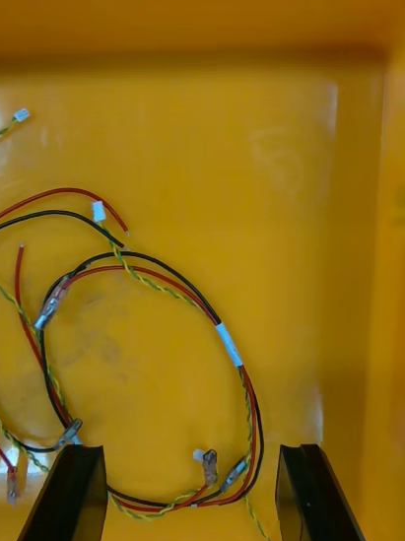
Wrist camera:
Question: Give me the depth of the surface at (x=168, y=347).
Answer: 19.4 centimeters

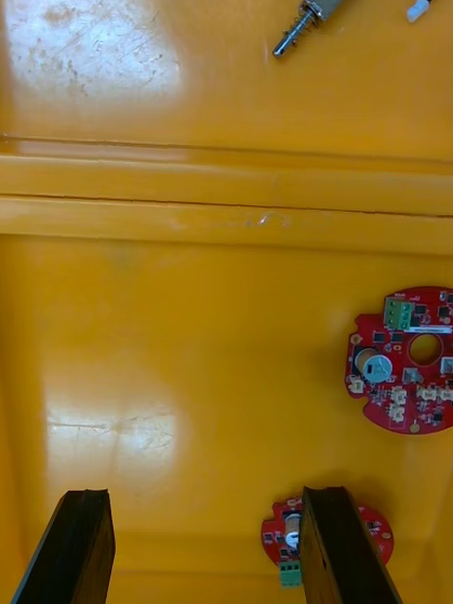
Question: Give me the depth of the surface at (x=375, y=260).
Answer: 24.2 centimeters

